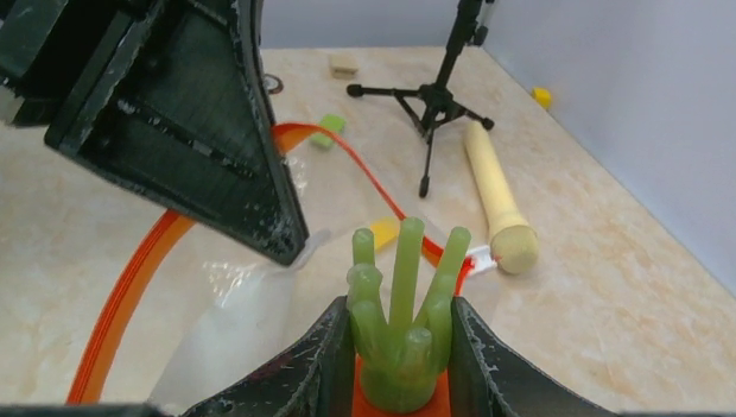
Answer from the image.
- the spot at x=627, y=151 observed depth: 0.702 m
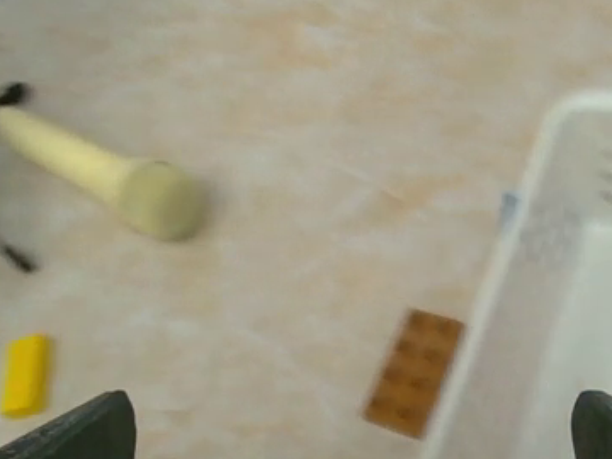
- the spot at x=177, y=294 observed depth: 0.465 m
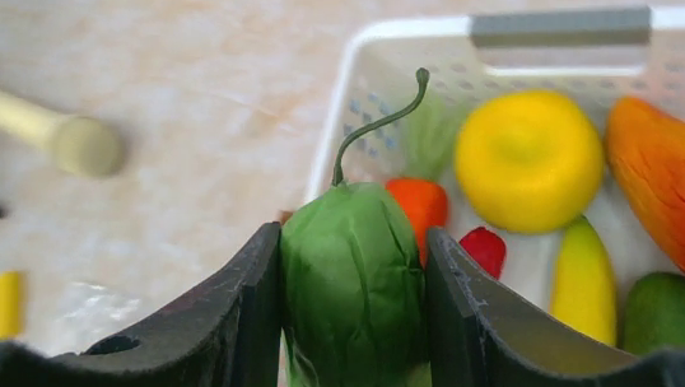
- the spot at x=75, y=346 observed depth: 0.407 m
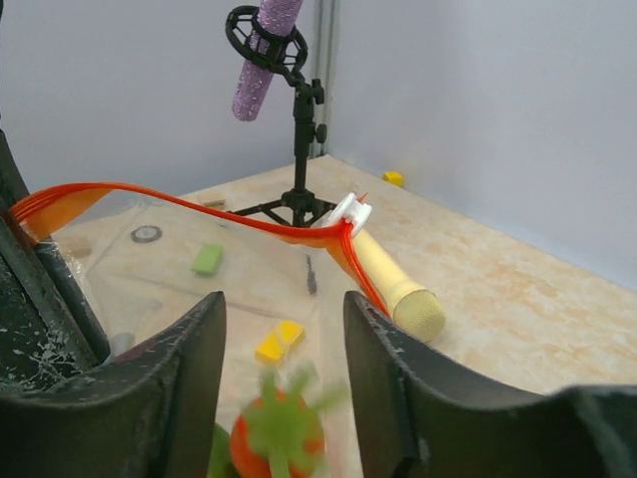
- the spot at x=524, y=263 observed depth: 0.563 m
